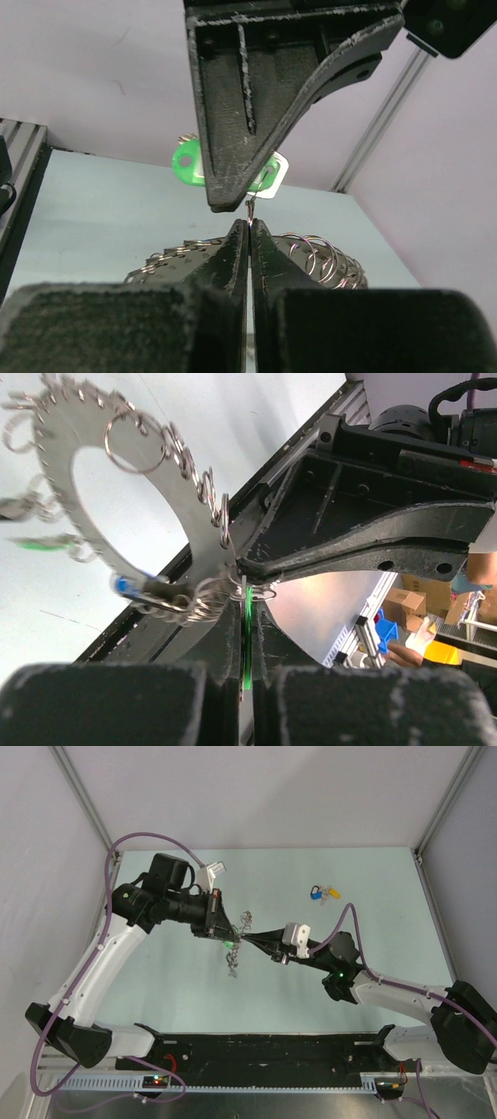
Q: Let me check the distance from the green-headed key at <186, 165> to the surface at <393, 164>.
A: about 29.2 in
Q: Let me check the distance from the surface at <461, 84> to the surface at <150, 94>.
A: about 24.6 in
Q: Let me check the distance from the surface at <57, 78> to the surface at <384, 242>.
A: about 29.7 in
Q: Let me check the distance from the surface at <30, 71> to the surface at <410, 28>.
A: about 24.9 in
Q: For the surface at <393, 164> and the green-headed key at <186, 165>, which is farther from the camera?
A: the surface at <393, 164>
Q: Is it the case that the surface at <384, 242> lies farther from the camera than the surface at <57, 78>?
A: yes
Q: How far does the surface at <30, 71> lie from the point of view of this shot?
A: about 23.2 in
